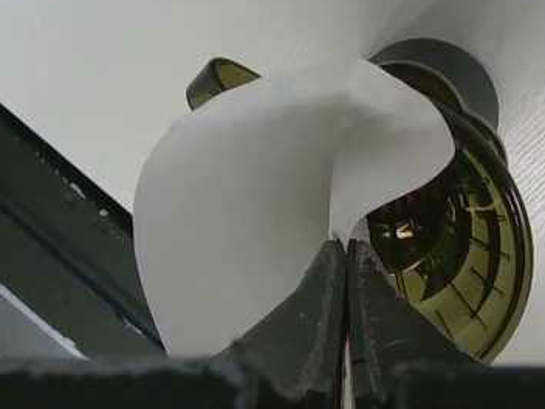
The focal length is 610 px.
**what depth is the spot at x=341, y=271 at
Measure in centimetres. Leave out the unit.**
11.6

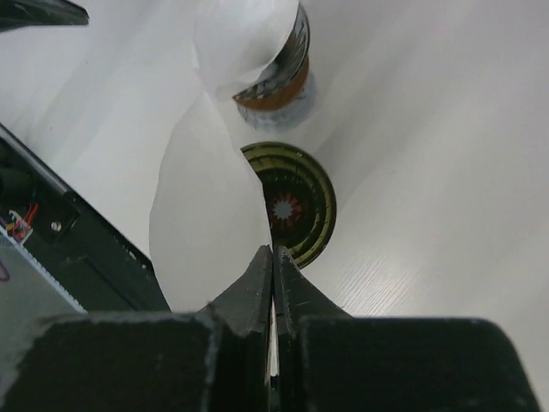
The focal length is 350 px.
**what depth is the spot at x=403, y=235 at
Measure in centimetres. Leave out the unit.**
44.8

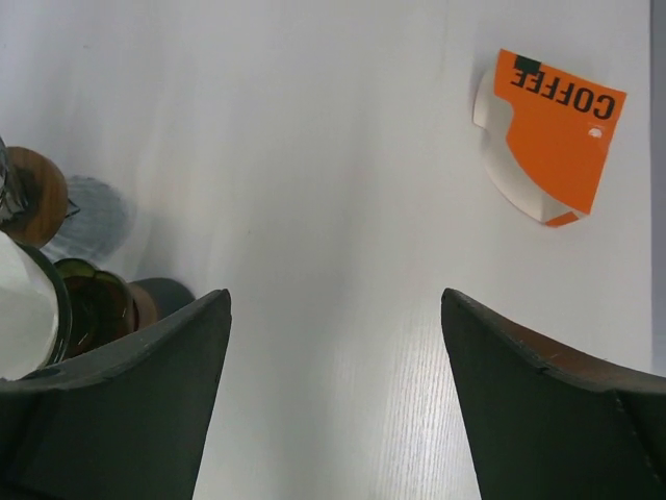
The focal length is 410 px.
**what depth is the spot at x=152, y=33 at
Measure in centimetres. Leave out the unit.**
48.4

